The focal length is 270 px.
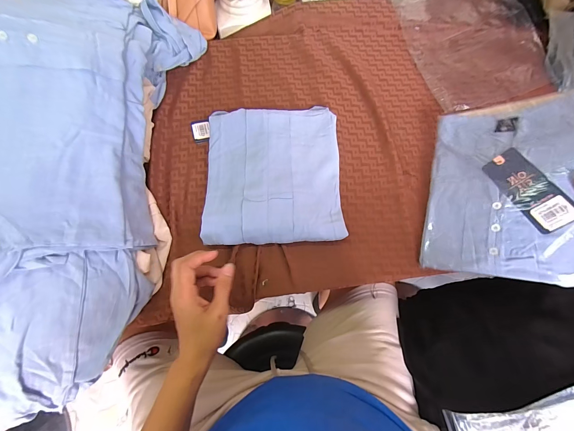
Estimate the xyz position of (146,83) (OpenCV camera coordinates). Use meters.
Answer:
(-0.250, -0.235, 0.488)

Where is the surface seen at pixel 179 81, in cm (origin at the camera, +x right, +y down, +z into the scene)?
(-22.0, -27.3, 56.0)

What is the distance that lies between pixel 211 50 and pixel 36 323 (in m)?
0.560

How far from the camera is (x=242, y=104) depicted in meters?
0.546

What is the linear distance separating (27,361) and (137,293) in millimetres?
130

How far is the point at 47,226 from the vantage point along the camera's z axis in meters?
0.321

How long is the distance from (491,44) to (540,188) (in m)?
0.400

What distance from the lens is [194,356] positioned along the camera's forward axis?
33.1cm

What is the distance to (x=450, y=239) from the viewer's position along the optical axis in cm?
42.2

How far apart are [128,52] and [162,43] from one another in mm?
113

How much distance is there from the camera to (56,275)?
1.081 ft

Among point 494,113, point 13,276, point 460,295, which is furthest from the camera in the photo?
point 460,295

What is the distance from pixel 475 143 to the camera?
426mm

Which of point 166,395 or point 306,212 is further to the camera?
point 306,212

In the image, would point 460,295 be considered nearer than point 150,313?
No

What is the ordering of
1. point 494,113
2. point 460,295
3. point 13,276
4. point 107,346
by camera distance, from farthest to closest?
point 460,295 → point 494,113 → point 107,346 → point 13,276

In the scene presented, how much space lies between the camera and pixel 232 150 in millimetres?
487

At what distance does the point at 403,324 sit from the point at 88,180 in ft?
1.840

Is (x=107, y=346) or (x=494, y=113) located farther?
(x=494, y=113)

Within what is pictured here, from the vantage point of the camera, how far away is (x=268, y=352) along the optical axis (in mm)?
553

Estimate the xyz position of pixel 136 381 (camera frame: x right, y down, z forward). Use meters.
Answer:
(-0.260, 0.286, 0.475)

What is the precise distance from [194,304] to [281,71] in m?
0.485

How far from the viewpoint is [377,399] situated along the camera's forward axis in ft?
1.429
